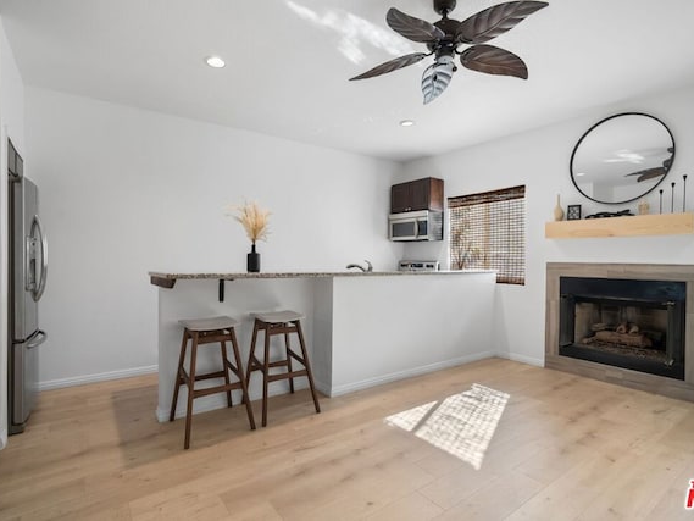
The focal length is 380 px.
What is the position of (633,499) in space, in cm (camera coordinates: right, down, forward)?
(136, 113, 178)

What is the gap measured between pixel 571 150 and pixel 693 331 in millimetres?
1933

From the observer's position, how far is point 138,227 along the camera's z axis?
370cm

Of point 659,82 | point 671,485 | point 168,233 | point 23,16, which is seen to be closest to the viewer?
point 671,485

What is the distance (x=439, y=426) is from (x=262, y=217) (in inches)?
77.0

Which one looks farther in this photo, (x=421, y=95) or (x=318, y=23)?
(x=421, y=95)

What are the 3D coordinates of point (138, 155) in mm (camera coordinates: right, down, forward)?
(-2002, -1007, 3709)

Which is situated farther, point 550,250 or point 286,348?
point 550,250

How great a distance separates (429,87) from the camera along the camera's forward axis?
7.51 ft

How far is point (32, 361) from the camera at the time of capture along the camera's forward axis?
9.11ft

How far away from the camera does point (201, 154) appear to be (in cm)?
404

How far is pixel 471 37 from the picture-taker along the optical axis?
1.99m

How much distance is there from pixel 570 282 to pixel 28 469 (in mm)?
4469

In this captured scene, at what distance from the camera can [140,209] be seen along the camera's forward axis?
3714 mm

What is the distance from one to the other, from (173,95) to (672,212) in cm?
440

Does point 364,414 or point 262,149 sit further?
point 262,149

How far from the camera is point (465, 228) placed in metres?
5.00

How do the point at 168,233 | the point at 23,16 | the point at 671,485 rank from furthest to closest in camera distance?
the point at 168,233, the point at 23,16, the point at 671,485

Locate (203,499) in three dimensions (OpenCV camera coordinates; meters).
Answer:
(-0.67, 1.11, 1.78)

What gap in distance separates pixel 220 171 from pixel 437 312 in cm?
275

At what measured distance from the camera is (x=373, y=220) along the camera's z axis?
5478mm

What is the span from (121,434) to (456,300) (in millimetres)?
3127

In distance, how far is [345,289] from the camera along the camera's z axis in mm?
3143
